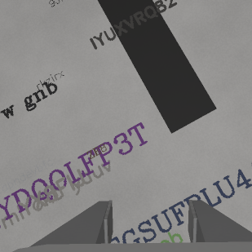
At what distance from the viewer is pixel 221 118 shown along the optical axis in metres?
0.138

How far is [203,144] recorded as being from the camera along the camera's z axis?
0.452ft

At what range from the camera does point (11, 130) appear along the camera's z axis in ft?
0.518

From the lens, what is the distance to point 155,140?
0.143 metres

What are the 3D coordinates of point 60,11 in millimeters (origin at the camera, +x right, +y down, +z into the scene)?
(-33, -60, 162)

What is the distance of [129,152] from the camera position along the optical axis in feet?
0.474

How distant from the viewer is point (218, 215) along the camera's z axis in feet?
0.347

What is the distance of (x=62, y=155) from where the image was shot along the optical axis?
0.495 ft

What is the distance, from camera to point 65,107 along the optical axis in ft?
0.505

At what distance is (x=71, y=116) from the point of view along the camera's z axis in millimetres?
153
